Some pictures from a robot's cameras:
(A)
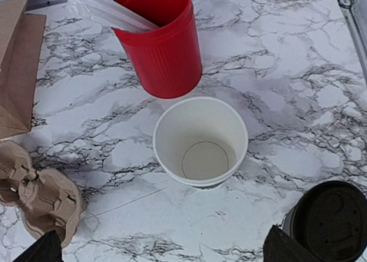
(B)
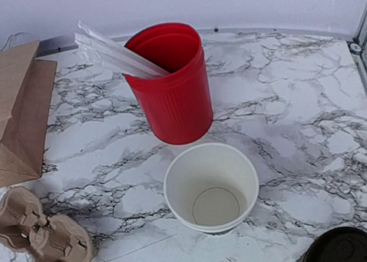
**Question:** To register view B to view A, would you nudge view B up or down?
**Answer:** up

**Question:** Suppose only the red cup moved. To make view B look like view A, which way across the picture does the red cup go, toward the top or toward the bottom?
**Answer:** toward the top

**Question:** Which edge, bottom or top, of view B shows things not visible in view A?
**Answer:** top

